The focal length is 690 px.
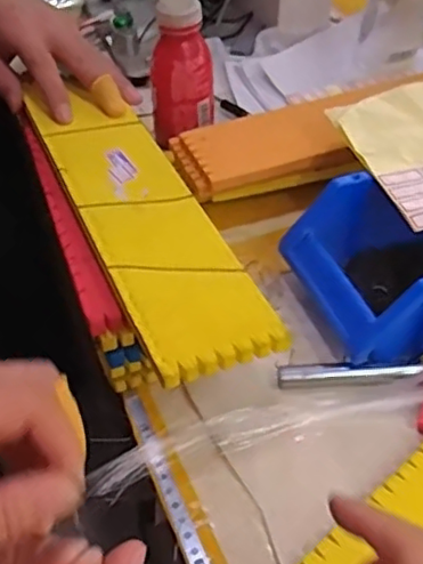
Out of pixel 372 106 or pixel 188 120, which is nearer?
pixel 372 106

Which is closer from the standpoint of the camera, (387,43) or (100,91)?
(100,91)

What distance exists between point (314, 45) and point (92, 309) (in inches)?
18.43

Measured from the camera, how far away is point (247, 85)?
71.5cm

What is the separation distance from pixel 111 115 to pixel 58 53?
0.256 ft

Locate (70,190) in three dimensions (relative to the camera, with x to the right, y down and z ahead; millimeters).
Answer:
(-102, -66, 488)

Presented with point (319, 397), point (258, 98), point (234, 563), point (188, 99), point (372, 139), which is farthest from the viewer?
point (258, 98)

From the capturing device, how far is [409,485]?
0.400 metres

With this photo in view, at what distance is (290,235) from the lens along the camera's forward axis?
0.513 m

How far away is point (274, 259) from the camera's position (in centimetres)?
54.7

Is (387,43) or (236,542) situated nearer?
(236,542)

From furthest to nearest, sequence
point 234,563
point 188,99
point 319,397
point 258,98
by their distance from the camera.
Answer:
1. point 258,98
2. point 188,99
3. point 319,397
4. point 234,563

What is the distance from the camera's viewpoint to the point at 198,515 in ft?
1.307

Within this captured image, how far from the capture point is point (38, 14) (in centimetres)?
56.9

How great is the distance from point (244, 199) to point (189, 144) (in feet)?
0.219

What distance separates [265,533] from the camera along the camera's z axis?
1.274ft

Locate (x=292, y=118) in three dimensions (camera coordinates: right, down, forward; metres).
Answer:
(0.071, -0.145, 0.614)

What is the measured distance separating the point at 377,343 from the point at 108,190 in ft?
0.697

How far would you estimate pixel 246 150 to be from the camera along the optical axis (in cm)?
57.7

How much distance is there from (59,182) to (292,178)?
20.3cm

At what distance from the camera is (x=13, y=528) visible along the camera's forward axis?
0.246m

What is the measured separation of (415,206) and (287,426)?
17.1cm

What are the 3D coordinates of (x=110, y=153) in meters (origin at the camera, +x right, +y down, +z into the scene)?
(-0.078, -0.098, 0.519)
